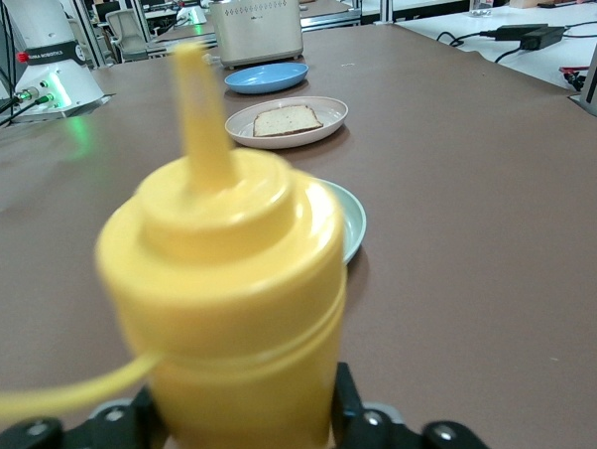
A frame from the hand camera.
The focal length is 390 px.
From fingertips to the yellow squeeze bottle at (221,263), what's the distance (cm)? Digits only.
9.9

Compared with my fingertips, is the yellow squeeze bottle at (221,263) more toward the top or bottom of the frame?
top

